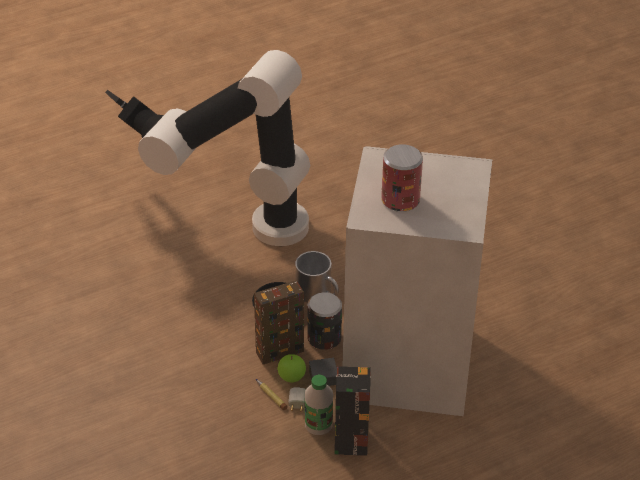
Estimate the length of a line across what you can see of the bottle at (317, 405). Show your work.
Real size ≈ 5.4 cm
Opposite edges: (305, 405), (332, 405)
Size in the image = 332 − 305 = 27 px
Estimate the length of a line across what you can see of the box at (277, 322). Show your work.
Real size ≈ 10.5 cm
Opposite edges: (255, 323), (303, 321)
Size in the image = √((303 − 255)² + (323 − 321)²) = 48 px
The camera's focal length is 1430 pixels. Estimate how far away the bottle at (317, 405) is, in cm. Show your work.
Distance = focal length × real size / size in the image = 1430 × 5.4 / 27 = 286.0 cm
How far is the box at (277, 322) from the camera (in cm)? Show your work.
Distance = focal length × real size / size in the image = 1430 × 10.5 / 48 = 312.8 cm
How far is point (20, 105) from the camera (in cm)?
373.7
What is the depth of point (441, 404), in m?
2.954
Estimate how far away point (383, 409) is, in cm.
298.0
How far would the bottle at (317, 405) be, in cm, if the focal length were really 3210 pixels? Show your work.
Distance = focal length × real size / size in the image = 3210 × 5.4 / 27 = 642.0 cm
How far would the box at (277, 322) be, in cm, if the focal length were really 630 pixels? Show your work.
Distance = focal length × real size / size in the image = 630 × 10.5 / 48 = 137.8 cm
